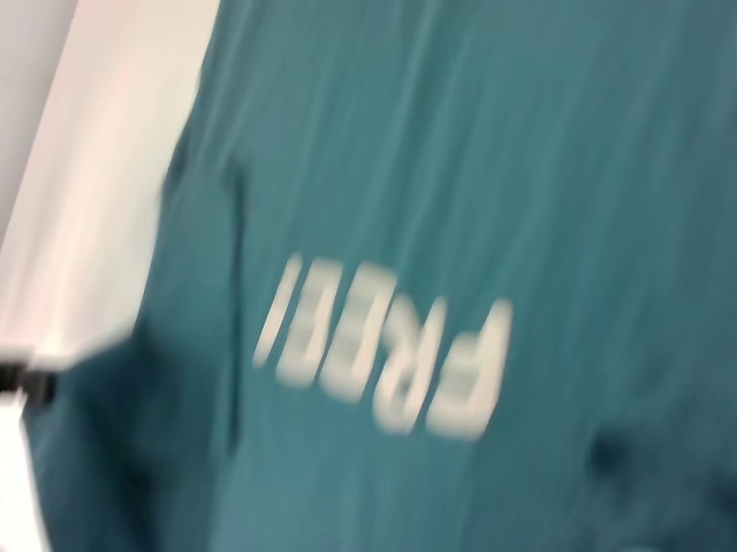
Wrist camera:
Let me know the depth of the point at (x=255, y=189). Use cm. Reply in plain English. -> The point at (x=255, y=189) has a depth from the camera of 45.8 cm.
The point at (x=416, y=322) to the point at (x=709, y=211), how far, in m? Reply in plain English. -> The real-world distance between the point at (x=416, y=322) and the point at (x=709, y=211) is approximately 0.138 m.
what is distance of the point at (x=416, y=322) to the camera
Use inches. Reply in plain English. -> The estimated depth of the point at (x=416, y=322) from the camera is 13.1 in.
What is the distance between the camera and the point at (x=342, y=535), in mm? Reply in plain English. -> Measured from the camera, the point at (x=342, y=535) is 334 mm away.
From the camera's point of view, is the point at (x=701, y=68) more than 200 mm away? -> yes
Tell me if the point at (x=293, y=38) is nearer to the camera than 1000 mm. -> yes
